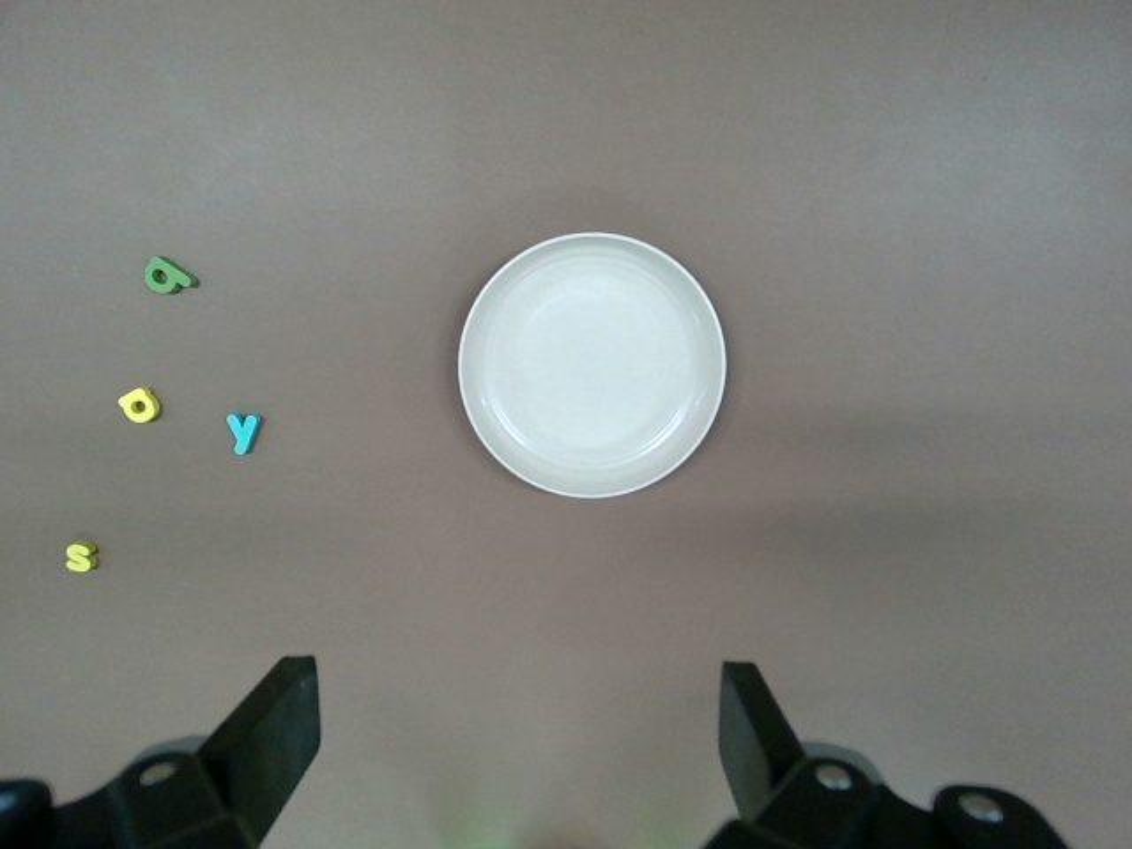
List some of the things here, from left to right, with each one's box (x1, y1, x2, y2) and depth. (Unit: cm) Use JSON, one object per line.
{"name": "yellow letter", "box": [65, 541, 97, 573], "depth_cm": 56.3}
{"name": "yellow letter", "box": [119, 387, 161, 424], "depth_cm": 54.0}
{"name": "white plate", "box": [458, 233, 725, 499], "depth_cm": 52.8}

